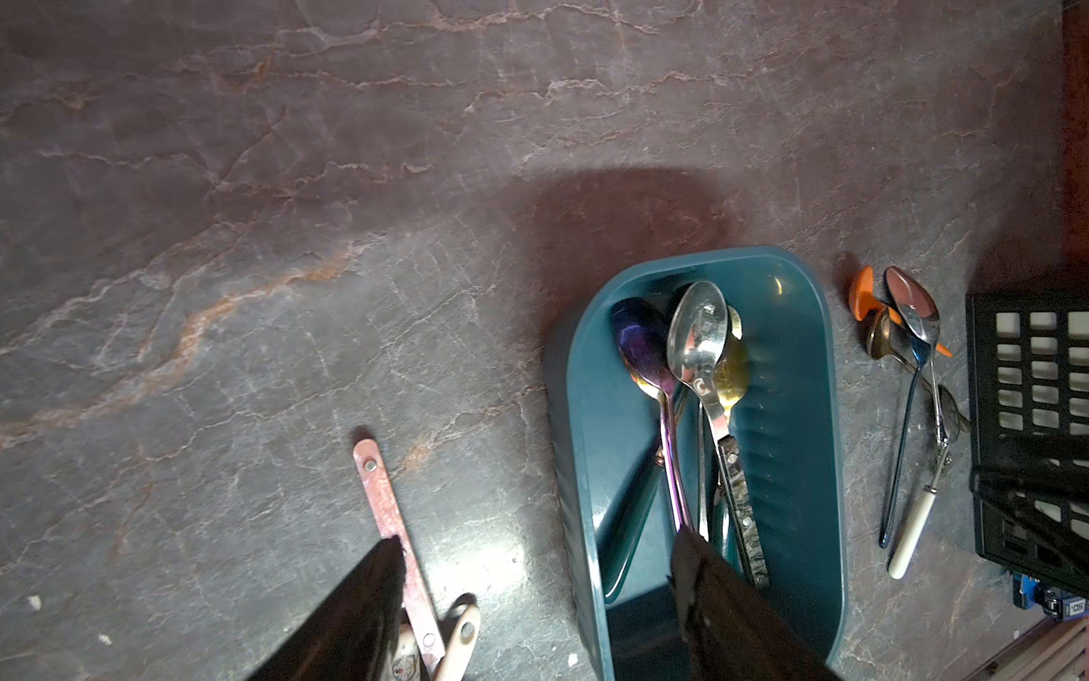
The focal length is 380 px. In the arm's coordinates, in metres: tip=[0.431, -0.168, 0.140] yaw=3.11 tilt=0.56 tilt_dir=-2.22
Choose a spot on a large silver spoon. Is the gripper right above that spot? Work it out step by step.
Large silver spoon: pixel (699, 336)
Spot straight below the gripper: (463, 431)
Gap right in the image ≈ 0.128 m
Gap up in the image ≈ 0.049 m
Image right, in the arm's axes = (cos(yaw), sin(yaw)) = (cos(3.11), sin(3.11)) = (-1.000, 0.032)
Image up, in the arm's axes = (-sin(yaw), cos(yaw)) = (-0.032, -1.000)
Move = gap right × image right + gap up × image up = 0.128 × (-1.000, 0.032) + 0.049 × (-0.032, -1.000) = (-0.130, -0.045) m
New position = tip + move = (0.431, -0.168) + (-0.130, -0.045) = (0.301, -0.213) m
Length of the move = √((-0.130)² + (-0.045)²) = 0.138 m
Lined up (within 0.02 m)? 0.138 ≥ 0.02, so no
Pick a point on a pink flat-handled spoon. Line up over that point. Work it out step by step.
Pink flat-handled spoon: pixel (386, 507)
Spot straight below the gripper: (463, 431)
Gap right in the image ≈ -0.040 m
Gap up in the image ≈ -0.029 m
Image right, in the arm's axes = (cos(yaw), sin(yaw)) = (cos(3.11), sin(3.11)) = (-1.000, 0.032)
Image up, in the arm's axes = (-sin(yaw), cos(yaw)) = (-0.032, -1.000)
Move = gap right × image right + gap up × image up = -0.040 × (-1.000, 0.032) + (-0.029) × (-0.032, -1.000) = (0.041, 0.028) m
New position = tip + move = (0.431, -0.168) + (0.041, 0.028) = (0.472, -0.140) m
Length of the move = √(0.041² + 0.028²) = 0.050 m
Lined up to begin with (within 0.02 m)? 0.050 ≥ 0.02, so no
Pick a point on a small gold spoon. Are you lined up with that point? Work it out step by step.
Small gold spoon: pixel (733, 371)
Spot straight below the gripper: (463, 431)
Gap right in the image ≈ 0.171 m
Gap up in the image ≈ 0.027 m
Image right, in the arm's axes = (cos(yaw), sin(yaw)) = (cos(3.11), sin(3.11)) = (-1.000, 0.032)
Image up, in the arm's axes = (-sin(yaw), cos(yaw)) = (-0.032, -1.000)
Move = gap right × image right + gap up × image up = 0.171 × (-1.000, 0.032) + 0.027 × (-0.032, -1.000) = (-0.172, -0.022) m
New position = tip + move = (0.431, -0.168) + (-0.172, -0.022) = (0.259, -0.190) m
Length of the move = √((-0.172)² + (-0.022)²) = 0.173 m
Lined up (within 0.02 m)? 0.173 ≥ 0.02, so no
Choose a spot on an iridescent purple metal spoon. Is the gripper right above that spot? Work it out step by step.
Iridescent purple metal spoon: pixel (639, 342)
Spot straight below the gripper: (463, 431)
Gap right in the image ≈ 0.106 m
Gap up in the image ≈ 0.045 m
Image right, in the arm's axes = (cos(yaw), sin(yaw)) = (cos(3.11), sin(3.11)) = (-1.000, 0.032)
Image up, in the arm's axes = (-sin(yaw), cos(yaw)) = (-0.032, -1.000)
Move = gap right × image right + gap up × image up = 0.106 × (-1.000, 0.032) + 0.045 × (-0.032, -1.000) = (-0.107, -0.042) m
New position = tip + move = (0.431, -0.168) + (-0.107, -0.042) = (0.324, -0.210) m
Length of the move = √((-0.107)² + (-0.042)²) = 0.115 m
Lined up (within 0.02 m)? 0.115 ≥ 0.02, so no
